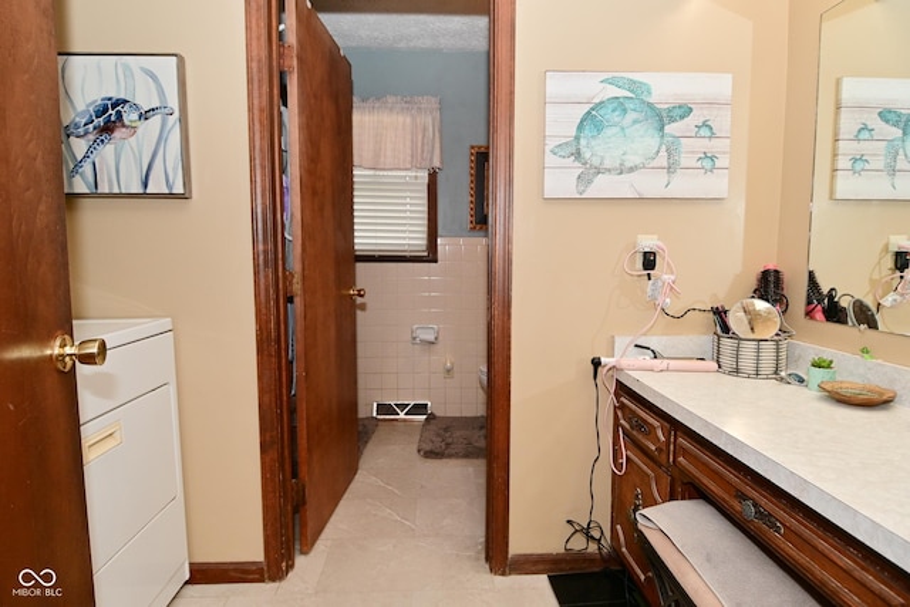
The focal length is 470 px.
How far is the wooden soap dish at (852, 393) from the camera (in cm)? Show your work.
Endpoints: (818, 387), (895, 398)
Physical size ~ 20.3 cm
Apparent size = sqrt((895 - 818)**2 + (398 - 387)**2) = 78 px
Distance from the camera = focal length * physical size / apparent size = 470 * 20.3 / 78 = 122.3 cm
